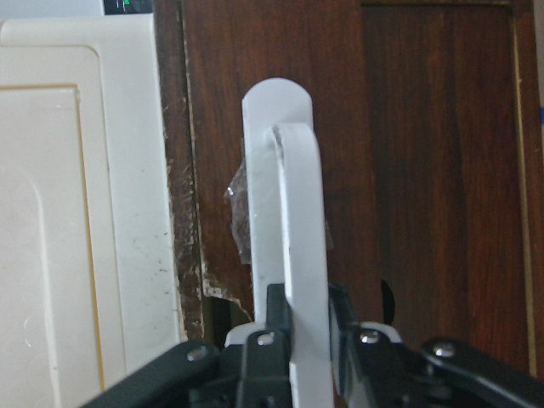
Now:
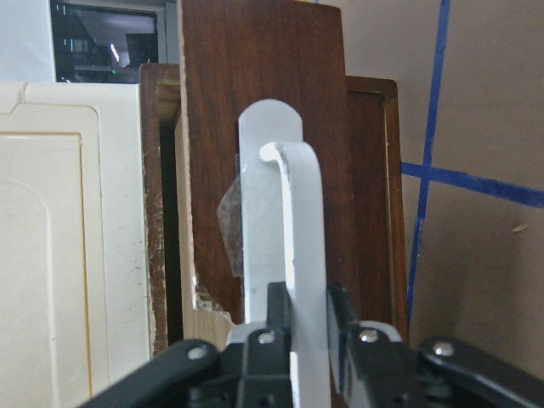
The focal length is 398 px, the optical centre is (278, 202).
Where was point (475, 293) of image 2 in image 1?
out of view
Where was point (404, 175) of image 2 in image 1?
[543, 127]
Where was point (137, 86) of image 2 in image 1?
[151, 14]
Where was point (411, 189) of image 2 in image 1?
out of view
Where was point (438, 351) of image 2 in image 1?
on the gripper
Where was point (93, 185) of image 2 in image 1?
[97, 157]
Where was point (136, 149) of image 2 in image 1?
[153, 103]
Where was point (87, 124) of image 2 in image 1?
[86, 71]
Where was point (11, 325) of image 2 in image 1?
[0, 349]
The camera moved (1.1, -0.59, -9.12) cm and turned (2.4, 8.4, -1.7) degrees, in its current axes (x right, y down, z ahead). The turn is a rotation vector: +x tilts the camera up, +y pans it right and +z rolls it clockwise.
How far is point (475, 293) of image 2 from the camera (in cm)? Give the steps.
Match in image 1: out of view, so can't triangulate
Depth ≈ 26.7 cm
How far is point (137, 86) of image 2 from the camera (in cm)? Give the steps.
Match in image 1: (151, 14)
Lens distortion: small
Corrected for the turn = (151, 14) rotated by (-2.4, -8.4, 1.7) degrees = (92, 19)
Disparity in y = 19 − 86 = -67 px
Pixels from centre = 19 − 202 = -183 px
Depth = (focal length × move down − pixels from centre × move ahead) ÷ disparity = (398 × (-0.59) − (-183) × (-9.12)) ÷ (-67) = (-234.82 − 1668.96) ÷ (-67) = -1903.78 ÷ (-67) = 28.4 cm
